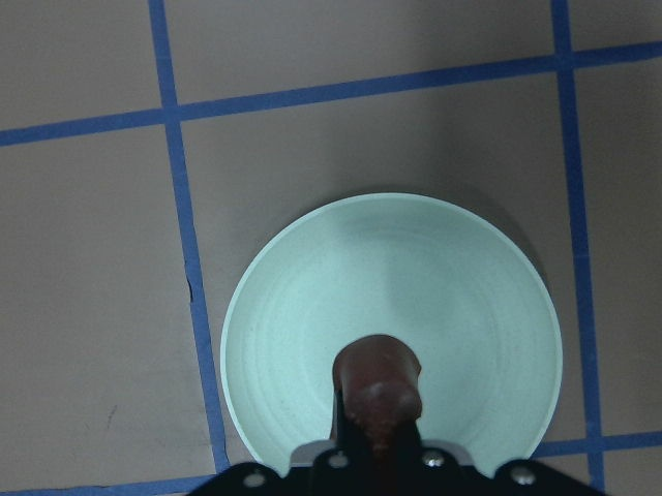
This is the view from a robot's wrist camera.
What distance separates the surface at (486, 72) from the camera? Roughly 287 millimeters from the viewpoint.
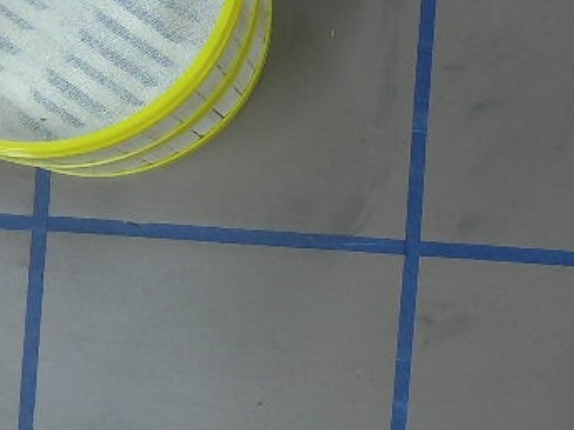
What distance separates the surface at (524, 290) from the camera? Roughly 493 millimeters from the viewpoint.
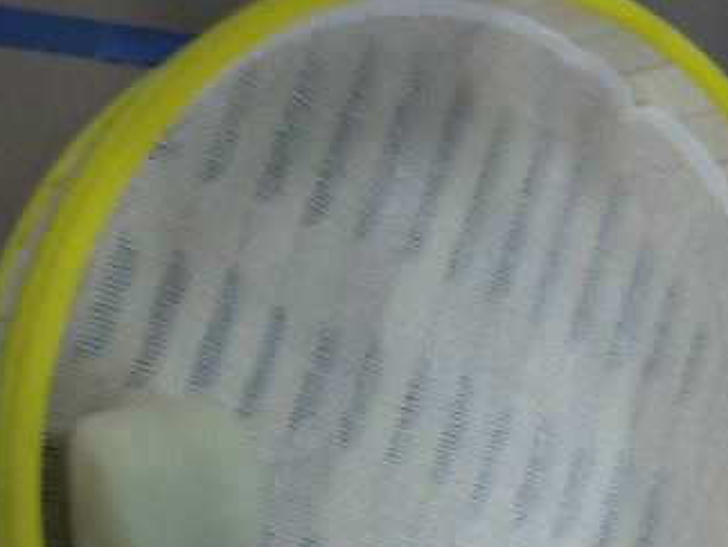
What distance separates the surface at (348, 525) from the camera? Roughly 258 millimeters from the viewpoint.
